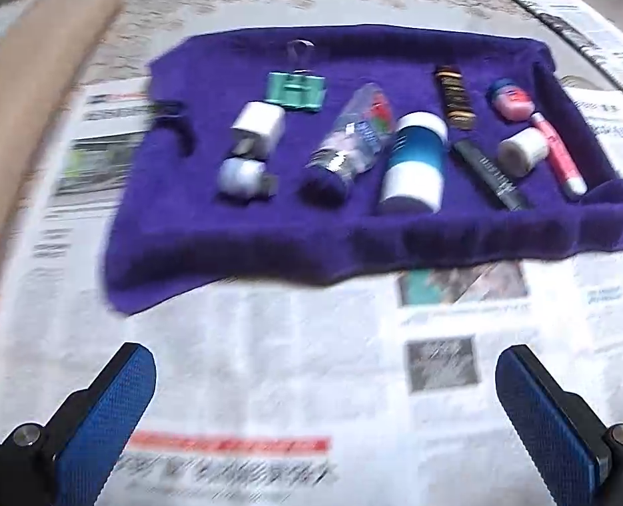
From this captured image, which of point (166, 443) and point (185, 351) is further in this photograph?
point (185, 351)

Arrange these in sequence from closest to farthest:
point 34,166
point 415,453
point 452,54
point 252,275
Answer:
point 415,453 → point 252,275 → point 34,166 → point 452,54

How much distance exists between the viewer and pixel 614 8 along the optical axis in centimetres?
148.4

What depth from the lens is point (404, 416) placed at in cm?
20.1

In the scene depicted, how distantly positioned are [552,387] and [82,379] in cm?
23.1

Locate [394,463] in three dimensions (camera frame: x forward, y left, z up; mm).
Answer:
(189, -41, -109)

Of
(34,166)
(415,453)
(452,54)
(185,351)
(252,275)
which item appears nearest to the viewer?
(415,453)

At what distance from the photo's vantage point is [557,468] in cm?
6.9

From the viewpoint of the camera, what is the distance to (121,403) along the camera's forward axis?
0.299 feet

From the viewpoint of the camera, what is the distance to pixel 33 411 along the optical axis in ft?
0.632

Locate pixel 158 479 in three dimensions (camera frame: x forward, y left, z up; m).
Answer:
(0.181, 0.081, -0.120)

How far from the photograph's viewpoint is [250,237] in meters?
0.213

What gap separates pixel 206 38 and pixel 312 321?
25.3cm

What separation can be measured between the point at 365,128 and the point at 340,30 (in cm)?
12.9

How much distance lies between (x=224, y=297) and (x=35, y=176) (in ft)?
0.676

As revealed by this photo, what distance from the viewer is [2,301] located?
226 mm

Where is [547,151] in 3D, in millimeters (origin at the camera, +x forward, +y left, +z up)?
(267, -178, 75)

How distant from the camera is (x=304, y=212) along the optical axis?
0.258 metres

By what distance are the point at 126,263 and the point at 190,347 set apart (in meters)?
0.059

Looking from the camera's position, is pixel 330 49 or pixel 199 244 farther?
pixel 330 49

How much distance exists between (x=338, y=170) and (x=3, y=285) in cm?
24.8

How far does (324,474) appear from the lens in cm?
18.7

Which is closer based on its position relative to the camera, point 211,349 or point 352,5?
point 211,349
